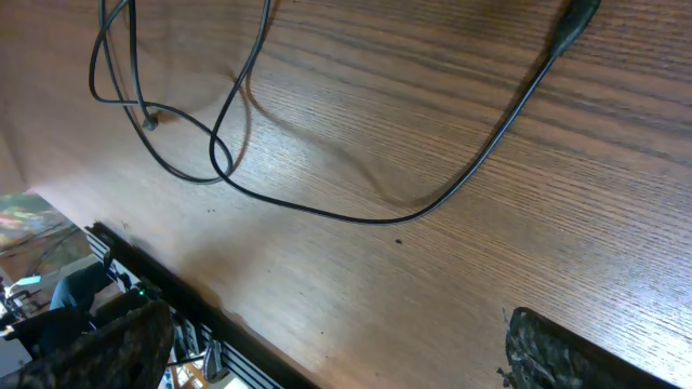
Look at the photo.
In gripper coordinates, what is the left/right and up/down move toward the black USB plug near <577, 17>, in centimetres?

Move the gripper 9.2 centimetres to the right and 7.7 centimetres up.

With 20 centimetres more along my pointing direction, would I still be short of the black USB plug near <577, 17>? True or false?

false

